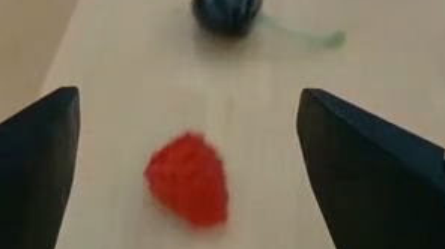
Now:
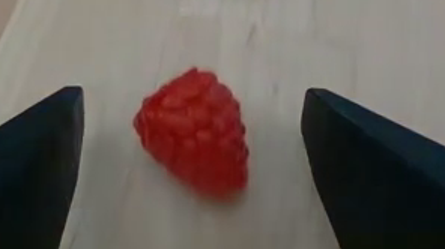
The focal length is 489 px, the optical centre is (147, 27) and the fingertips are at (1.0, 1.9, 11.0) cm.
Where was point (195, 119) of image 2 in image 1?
[190, 169]
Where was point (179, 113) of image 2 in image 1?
[178, 164]
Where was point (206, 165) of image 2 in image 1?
[200, 204]
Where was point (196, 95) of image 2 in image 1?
[191, 150]
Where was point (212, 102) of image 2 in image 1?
[203, 155]
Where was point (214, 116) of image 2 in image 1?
[204, 166]
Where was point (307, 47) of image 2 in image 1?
[271, 116]
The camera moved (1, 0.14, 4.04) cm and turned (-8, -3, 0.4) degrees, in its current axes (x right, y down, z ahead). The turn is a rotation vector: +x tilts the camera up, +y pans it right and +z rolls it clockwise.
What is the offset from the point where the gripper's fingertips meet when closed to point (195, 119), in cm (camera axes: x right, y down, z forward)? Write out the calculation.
In image 1: (190, 169)
Lens distortion: small
Without the rotation = (190, 169) rotated by (8, 3, -0.4) degrees = (215, 98)
Parallax in y = 98 - 119 = -21 px
Pixels from centre = 98 - 27 = 71 px
Depth = (focal length * move down - pixels from centre * move ahead) / parallax = (489 * 0.14 - 71 * 4.04) / (-21) = (68.46 - 286.84) / (-21) = -218.38 / (-21) = 10.4 cm
Right of the camera = (x - centre x) * depth / focal length = (195 - 147) * 10.4 / 489 = 1.0 cm
Down from the camera = (y - centre y) * depth / focal length = (119 - 27) * 10.4 / 489 = 2.0 cm
From the fingertips = (right, down, depth) - fingertips = (1.0, 2.0, 10.4) - (1.0, 1.9, 11.0) = (0.0, 0.1, -0.6) cm
Between the fingers? yes
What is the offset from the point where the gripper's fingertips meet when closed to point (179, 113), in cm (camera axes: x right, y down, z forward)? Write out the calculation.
In image 1: (178, 164)
Lens distortion: small
Without the rotation = (178, 164) rotated by (8, 3, -0.4) degrees = (203, 93)
Parallax in x = 203 - 179 = 24 px
Pixels from centre = 203 - 147 = 56 px
Depth = (focal length * move right - pixels from centre * move ahead) / parallax = (489 * 1 - 56 * 4.04) / 24 = (489 - 226.24) / 24 = 262.76 / 24 = 10.9 cm
Right of the camera = (x - centre x) * depth / focal length = (179 - 147) * 10.9 / 489 = 0.7 cm
Down from the camera = (y - centre y) * depth / focal length = (113 - 27) * 10.9 / 489 = 1.9 cm
From the fingertips = (right, down, depth) - fingertips = (0.7, 1.9, 10.9) - (1.0, 1.9, 11.0) = (-0.3, 0.0, -0.1) cm
Between the fingers? yes
